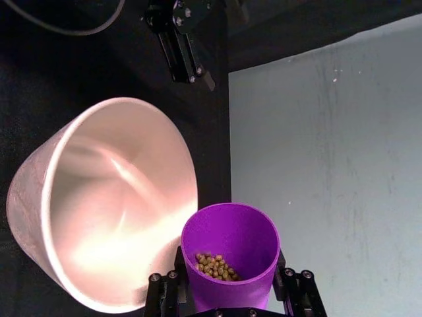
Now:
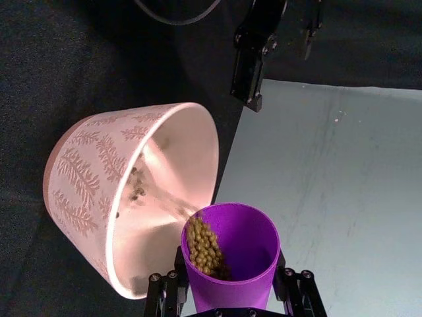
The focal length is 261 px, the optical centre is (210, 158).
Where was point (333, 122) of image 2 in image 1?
[332, 83]
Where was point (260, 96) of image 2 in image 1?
[205, 72]
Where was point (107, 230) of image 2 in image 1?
[44, 245]
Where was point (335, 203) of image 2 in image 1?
[364, 163]
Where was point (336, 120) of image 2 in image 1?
[335, 80]
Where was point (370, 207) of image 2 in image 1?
[403, 155]
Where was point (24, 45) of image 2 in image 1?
out of view
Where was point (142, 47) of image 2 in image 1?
[80, 70]
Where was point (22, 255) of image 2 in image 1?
[9, 302]
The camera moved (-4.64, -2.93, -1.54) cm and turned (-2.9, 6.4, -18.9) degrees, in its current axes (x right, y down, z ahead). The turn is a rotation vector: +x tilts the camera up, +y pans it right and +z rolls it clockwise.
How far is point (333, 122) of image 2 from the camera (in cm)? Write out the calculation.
Same point in image 1: (332, 83)
Lens distortion: small
Corrected for the turn = (332, 83) rotated by (2.9, -6.4, 18.9) degrees = (319, 110)
Shift in x = 319 − 333 = -14 px
Pixels from centre = 319 − 210 = 109 px
Depth = (focal length × move right − pixels from centre × move ahead) / shift = (261 × (-4.64) − 109 × (-1.54)) / (-14) = (-1211.04 − (-167.86)) / (-14) = -1043.18 / (-14) = 74.5 cm
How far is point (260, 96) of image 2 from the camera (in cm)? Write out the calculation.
Same point in image 1: (205, 72)
Lens distortion: small
Corrected for the turn = (205, 72) rotated by (2.9, -6.4, 18.9) degrees = (207, 55)
Shift in x = 207 − 260 = -53 px
Pixels from centre = 207 − 210 = -3 px
Depth = (focal length × move right − pixels from centre × move ahead) / shift = (261 × (-4.64) − (-3) × (-1.54)) / (-53) = (-1211.04 − 4.62) / (-53) = -1215.66 / (-53) = 22.9 cm
